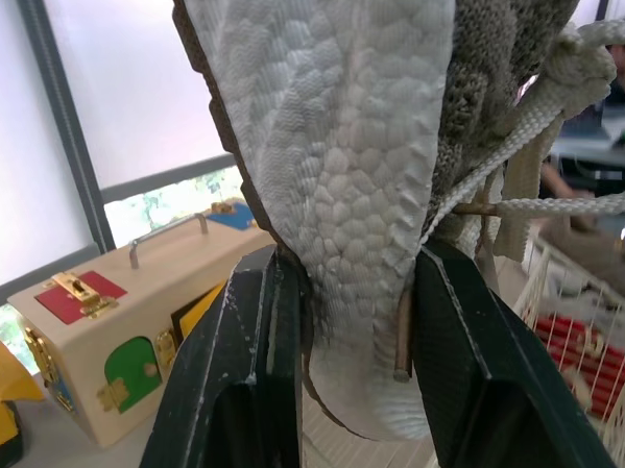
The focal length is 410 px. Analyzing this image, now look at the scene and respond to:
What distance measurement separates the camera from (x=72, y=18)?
1.993ft

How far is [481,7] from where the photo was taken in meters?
0.06

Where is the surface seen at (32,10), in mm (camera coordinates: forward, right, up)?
(559, -389, 311)

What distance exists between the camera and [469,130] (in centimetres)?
7.2

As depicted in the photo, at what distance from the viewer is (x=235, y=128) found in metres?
0.08

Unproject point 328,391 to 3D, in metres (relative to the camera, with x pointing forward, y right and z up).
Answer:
(0.100, 0.004, -0.038)

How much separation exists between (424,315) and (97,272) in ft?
1.50

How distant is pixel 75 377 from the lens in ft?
1.20

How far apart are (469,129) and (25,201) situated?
0.71m

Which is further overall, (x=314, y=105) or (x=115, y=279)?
(x=115, y=279)

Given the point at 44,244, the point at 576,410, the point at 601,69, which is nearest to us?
the point at 576,410

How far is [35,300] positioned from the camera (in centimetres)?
41.4

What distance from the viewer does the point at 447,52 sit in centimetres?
6.0

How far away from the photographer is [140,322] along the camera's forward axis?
0.40 metres

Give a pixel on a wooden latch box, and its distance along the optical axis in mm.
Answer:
(128, 333), 396 mm

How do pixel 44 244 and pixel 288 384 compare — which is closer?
pixel 288 384

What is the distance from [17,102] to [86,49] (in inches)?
5.26

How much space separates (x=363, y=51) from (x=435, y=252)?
0.04 m
